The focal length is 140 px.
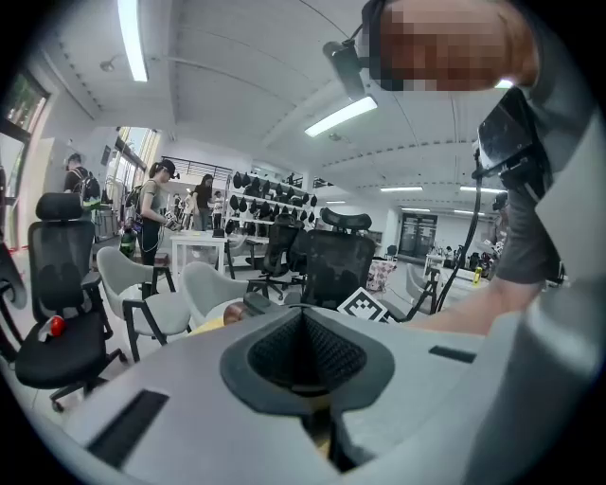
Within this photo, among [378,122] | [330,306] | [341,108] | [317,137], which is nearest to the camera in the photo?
[330,306]

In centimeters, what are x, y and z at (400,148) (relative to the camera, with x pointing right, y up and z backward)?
(205.3, 189.6, -233.8)

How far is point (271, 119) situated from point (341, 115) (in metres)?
1.565

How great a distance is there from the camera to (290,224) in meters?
1.760

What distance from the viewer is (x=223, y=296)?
75.8cm

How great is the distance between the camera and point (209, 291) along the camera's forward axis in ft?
2.166

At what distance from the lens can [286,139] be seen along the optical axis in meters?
3.062

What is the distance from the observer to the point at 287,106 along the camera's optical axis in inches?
75.29

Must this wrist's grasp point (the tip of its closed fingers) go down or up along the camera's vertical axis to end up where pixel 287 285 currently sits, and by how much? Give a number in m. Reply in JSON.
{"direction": "down", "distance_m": 0.664}

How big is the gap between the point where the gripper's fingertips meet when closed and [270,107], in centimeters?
305.7

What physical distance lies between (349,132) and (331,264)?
2.763 metres

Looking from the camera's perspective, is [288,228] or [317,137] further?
[317,137]

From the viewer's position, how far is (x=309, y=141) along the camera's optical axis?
303.0 cm

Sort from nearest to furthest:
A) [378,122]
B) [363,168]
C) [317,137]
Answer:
[378,122] → [317,137] → [363,168]

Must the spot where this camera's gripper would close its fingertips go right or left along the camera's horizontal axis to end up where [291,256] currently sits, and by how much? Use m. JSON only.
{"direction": "left", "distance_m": 0.159}

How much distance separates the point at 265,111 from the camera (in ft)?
6.783

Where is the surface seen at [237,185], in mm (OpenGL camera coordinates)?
(-1128, 939, -2288)

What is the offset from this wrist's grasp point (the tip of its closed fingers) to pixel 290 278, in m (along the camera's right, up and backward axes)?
(-0.203, -0.609, -2.239)

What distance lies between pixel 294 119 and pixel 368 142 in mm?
1639

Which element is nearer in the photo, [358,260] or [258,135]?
[358,260]

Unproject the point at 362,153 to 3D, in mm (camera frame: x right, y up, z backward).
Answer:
(1492, 2101, -3072)

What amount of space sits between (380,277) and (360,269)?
1320mm

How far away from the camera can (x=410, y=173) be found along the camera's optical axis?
125.91 inches

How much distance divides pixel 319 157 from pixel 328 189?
1397 mm

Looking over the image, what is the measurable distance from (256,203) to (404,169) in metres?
3.774

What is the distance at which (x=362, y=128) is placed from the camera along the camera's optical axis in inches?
83.85

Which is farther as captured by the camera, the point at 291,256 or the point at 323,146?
the point at 323,146
